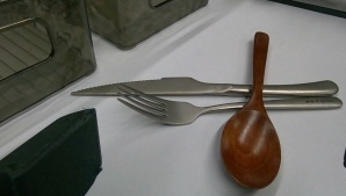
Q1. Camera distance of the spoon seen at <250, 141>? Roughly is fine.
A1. 16 cm or so.

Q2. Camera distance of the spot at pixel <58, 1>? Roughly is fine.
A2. 17 cm or so.

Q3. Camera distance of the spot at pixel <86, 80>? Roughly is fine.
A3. 22 cm or so.

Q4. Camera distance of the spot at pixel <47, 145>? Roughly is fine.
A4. 7 cm or so.

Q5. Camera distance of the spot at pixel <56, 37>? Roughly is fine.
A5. 18 cm or so.

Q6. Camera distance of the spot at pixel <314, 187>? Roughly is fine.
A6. 16 cm or so.

